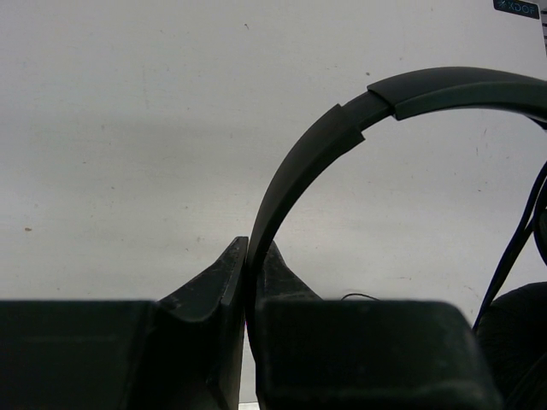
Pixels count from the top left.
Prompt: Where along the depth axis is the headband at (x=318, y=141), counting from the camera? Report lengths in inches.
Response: 3.7

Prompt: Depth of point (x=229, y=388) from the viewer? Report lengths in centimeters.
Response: 8.0

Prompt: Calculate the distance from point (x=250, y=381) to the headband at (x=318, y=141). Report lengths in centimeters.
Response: 41.0

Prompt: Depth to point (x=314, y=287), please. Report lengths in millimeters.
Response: 463

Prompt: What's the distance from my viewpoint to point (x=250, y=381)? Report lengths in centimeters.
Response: 42.5

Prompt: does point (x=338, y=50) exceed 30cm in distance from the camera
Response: yes

